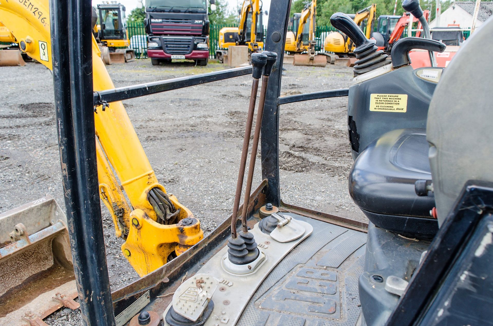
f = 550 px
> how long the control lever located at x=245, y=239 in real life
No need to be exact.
The estimate for the length of the control lever located at x=245, y=239 is 0.7 metres.
